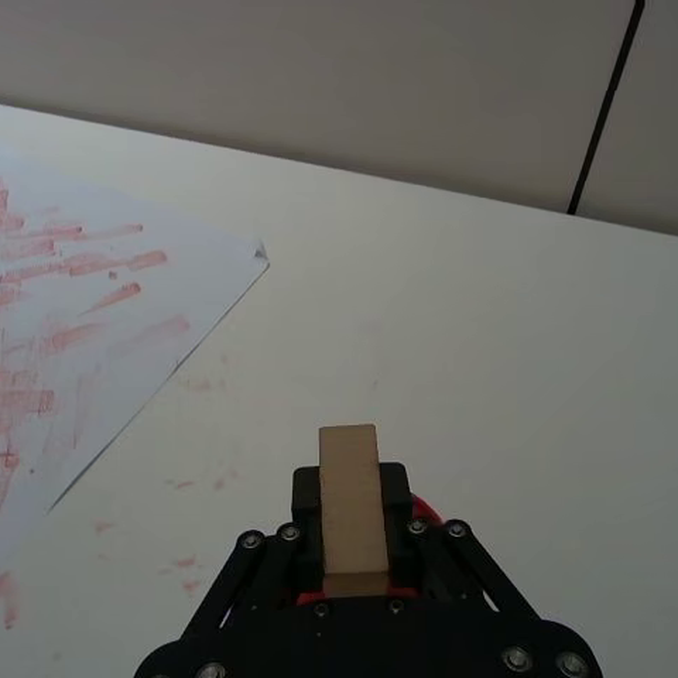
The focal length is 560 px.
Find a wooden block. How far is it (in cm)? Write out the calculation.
Position in the image: (356, 561)
Opposite edges: (322, 511), (382, 509)
Apparent size = √((382 − 322)² + (511 − 509)²) = 60 px
Physical size ≈ 1.6 cm
Distance from the camera = focal length × physical size / apparent size = 560 × 1.6 / 60 = 14.9 cm
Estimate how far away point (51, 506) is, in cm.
22.8
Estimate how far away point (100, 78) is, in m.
0.41
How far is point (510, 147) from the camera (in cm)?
34.4
